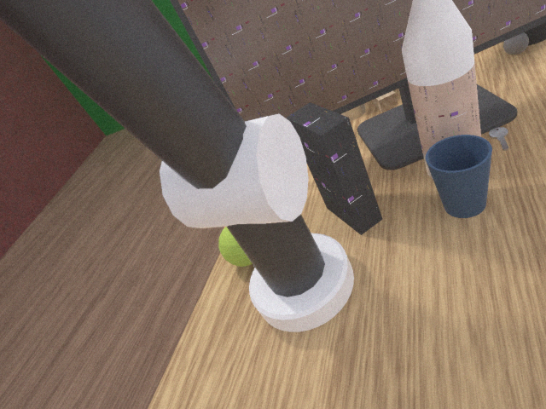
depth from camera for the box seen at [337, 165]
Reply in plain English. In camera coordinates, the box seen at [337, 165] has a depth of 43.5 cm.
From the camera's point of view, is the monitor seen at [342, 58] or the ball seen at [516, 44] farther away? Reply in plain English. When the ball seen at [516, 44] and the monitor seen at [342, 58] are compared by camera distance, the farther is the ball.
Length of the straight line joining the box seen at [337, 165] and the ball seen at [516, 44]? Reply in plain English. The 3D distance between the box seen at [337, 165] and the ball seen at [516, 44] comes to 48.2 cm.
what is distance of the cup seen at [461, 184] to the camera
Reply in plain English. The cup seen at [461, 184] lies at roughly 41.1 cm from the camera.
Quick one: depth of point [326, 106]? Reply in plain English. From the lens, point [326, 106] is about 58.3 cm away.
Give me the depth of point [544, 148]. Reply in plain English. From the viewpoint of this photo, point [544, 148] is 48.1 cm away.
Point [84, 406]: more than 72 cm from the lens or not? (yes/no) Yes.
